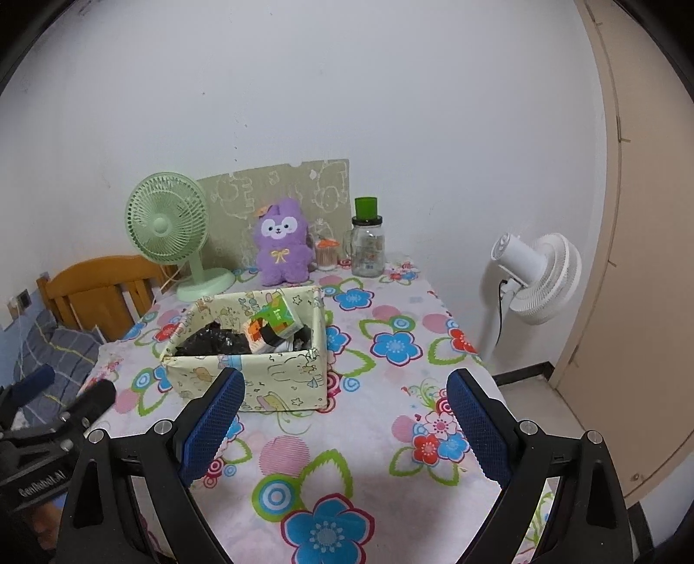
[request] what depth is the spot at (342,423) at
In cm, please. Number only.
[reply] 29
[request] How far does the camera sit from the spot at (444,365) (cm)? Number only.
[reply] 36
[request] What is the Euclidean distance between the spot at (334,190) and the spot at (342,423) (cm)? Number only.
[reply] 58
[request] What's the distance to the spot at (334,190) from the camera position (cm)? Number only.
[reply] 68
[request] Find the distance between the spot at (233,109) and the spot at (444,365). In cm, please. Number only.
[reply] 77
[request] Does the camera see the spot at (448,246) at a greater distance than the spot at (233,109)? Reply YES or NO.
[reply] YES
[request] What margin of depth does the spot at (466,322) have over the spot at (398,80) (cm)? Number only.
[reply] 38
